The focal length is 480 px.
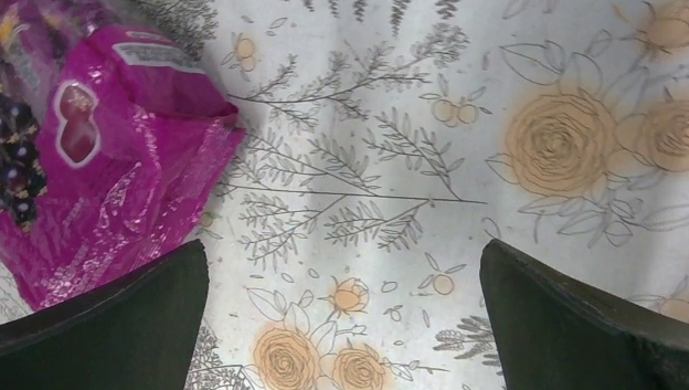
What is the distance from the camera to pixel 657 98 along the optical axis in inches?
6.87

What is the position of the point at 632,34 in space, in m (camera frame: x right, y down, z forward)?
(0.107, -0.059, 0.175)

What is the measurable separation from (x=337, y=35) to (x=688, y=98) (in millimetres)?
142

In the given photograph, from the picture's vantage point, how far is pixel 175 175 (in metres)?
0.208

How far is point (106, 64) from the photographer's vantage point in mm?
193

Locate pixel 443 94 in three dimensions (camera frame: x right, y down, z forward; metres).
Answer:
(0.042, -0.043, 0.205)

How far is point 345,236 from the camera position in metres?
0.231

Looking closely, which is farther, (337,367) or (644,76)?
(337,367)

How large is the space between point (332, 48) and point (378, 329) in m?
0.135

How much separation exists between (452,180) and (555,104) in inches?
2.02

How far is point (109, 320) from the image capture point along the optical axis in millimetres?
89

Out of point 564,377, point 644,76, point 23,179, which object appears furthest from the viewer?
point 23,179

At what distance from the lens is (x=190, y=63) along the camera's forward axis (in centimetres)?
22.6

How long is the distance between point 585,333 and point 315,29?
7.17 inches

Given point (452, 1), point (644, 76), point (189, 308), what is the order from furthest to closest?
1. point (452, 1)
2. point (644, 76)
3. point (189, 308)

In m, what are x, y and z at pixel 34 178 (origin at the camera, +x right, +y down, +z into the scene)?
(-0.144, -0.008, 0.221)

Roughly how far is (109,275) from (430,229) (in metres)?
0.146

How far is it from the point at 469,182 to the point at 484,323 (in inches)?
2.45

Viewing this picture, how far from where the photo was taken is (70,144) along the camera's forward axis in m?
0.210

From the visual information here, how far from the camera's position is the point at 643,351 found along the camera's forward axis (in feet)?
0.223

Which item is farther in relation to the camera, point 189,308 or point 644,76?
point 644,76

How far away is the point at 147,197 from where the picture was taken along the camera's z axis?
0.672 ft

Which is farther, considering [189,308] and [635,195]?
[635,195]
